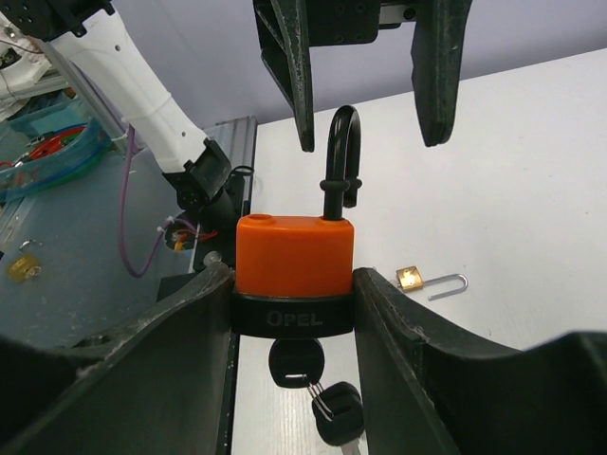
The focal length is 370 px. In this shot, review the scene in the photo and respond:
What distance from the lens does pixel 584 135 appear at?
0.562 metres

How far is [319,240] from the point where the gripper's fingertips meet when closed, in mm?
28

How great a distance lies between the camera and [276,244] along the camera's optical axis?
0.415 ft

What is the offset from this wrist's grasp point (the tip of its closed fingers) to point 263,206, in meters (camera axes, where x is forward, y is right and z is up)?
(0.480, -0.061, 0.050)

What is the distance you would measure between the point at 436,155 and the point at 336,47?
284 mm

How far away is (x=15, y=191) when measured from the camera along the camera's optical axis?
81.2 centimetres

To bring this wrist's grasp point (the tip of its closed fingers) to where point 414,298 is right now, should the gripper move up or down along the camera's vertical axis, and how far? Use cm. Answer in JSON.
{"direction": "down", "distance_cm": 7.3}

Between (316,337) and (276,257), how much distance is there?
0.033m

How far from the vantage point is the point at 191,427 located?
81 mm

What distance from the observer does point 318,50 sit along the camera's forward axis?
70.0cm

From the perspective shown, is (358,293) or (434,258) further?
(434,258)

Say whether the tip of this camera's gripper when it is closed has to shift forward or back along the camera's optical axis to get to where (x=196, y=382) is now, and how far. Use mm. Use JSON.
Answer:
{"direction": "back", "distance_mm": 64}

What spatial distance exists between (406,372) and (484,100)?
2.353 feet

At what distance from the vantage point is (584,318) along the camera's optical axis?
40.4 centimetres

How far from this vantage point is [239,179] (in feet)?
2.196

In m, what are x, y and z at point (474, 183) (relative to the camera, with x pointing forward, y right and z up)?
(0.553, 0.259, 0.061)

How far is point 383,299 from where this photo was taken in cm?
10.1

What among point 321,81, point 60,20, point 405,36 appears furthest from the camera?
point 321,81

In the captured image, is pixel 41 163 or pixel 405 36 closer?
pixel 405 36

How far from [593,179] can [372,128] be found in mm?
347

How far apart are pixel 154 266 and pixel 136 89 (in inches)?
11.28

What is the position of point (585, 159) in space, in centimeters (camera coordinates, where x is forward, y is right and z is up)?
(53.3, 41.2, 9.4)

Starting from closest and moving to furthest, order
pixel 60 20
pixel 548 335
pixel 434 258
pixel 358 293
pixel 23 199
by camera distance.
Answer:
1. pixel 358 293
2. pixel 60 20
3. pixel 548 335
4. pixel 434 258
5. pixel 23 199

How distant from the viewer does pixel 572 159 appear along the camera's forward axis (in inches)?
21.21

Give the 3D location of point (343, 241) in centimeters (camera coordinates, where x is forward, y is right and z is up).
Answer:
(12.8, 1.5, -0.6)

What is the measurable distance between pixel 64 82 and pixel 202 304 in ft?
4.458

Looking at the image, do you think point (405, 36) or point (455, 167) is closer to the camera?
point (455, 167)
